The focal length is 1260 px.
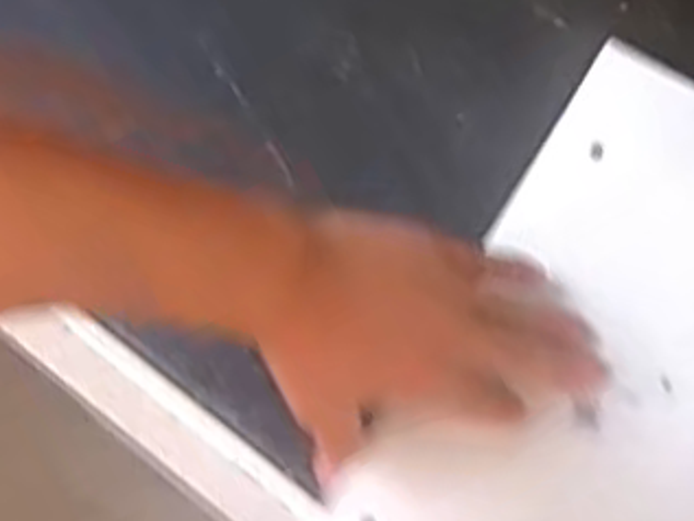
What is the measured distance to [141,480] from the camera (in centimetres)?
142.1

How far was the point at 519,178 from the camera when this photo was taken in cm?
63.8

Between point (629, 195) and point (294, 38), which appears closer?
point (629, 195)

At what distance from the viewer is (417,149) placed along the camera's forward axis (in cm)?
68.2

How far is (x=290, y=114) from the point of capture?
0.679m

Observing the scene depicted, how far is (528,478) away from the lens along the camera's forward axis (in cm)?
59.9

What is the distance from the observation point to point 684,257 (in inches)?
24.50

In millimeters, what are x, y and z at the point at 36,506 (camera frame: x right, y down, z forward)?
(-346, 276, 1438)

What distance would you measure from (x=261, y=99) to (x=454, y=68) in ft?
0.344

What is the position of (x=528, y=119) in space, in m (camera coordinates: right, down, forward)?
(0.097, -0.075, 0.668)

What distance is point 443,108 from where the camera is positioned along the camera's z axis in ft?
2.233

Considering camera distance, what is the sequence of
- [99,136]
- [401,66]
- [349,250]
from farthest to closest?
[401,66] → [349,250] → [99,136]

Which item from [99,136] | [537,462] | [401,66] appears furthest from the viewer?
[401,66]

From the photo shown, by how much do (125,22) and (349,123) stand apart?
0.443 feet

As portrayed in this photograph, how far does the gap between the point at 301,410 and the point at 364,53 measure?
21.8 cm

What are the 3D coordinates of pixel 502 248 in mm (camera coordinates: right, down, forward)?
(76, -6, 616)

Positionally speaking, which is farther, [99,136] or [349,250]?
[349,250]

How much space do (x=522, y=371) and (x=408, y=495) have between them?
0.275ft

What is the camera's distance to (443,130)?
67.7cm

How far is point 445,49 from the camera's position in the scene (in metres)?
0.685

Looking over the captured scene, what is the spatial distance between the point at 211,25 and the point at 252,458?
0.240 m

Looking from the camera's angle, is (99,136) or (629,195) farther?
(629,195)

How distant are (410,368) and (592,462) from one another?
106 millimetres
